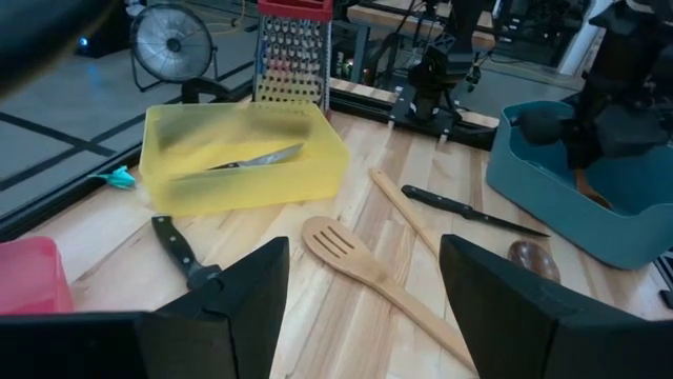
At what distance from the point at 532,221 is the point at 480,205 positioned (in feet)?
0.26

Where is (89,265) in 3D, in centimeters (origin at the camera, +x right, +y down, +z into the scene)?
(-25.5, 7.5, 34.6)

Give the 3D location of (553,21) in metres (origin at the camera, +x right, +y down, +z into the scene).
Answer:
(1.081, -0.860, 1.693)

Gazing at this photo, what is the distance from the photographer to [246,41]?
3.82 metres

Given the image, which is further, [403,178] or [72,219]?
[403,178]

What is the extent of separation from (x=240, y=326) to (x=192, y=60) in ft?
9.66

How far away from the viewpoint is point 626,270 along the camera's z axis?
0.45 metres

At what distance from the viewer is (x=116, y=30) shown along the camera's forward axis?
3.00 meters

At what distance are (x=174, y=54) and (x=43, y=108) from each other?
908 mm

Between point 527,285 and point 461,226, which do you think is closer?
point 527,285

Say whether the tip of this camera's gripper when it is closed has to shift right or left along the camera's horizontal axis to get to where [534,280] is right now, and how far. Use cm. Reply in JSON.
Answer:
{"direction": "right", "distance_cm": 3.3}

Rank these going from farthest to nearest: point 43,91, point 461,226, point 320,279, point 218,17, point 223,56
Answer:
point 218,17
point 223,56
point 43,91
point 461,226
point 320,279

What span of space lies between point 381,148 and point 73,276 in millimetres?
474

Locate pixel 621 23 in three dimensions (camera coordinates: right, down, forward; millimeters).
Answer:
(325, -194, 386)

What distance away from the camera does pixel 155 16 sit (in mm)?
2406

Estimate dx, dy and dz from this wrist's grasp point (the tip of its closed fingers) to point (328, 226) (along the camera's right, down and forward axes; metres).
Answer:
(-0.023, 0.024, 0.323)

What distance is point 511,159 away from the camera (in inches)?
19.50

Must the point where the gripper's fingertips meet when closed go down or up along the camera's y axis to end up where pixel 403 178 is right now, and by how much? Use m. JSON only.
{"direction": "up", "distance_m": 0.042}

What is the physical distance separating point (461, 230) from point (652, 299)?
236 millimetres

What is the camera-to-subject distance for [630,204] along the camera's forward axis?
53.1 cm

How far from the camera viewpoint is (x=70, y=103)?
2.27 m

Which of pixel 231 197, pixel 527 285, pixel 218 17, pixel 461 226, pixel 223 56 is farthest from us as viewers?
pixel 218 17

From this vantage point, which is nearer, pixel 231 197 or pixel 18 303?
pixel 18 303

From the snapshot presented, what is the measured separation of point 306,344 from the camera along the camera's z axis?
0.31m

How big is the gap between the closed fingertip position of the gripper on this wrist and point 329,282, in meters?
0.27

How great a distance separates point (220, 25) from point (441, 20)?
3254mm

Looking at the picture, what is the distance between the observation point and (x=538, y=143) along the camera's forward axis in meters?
0.51
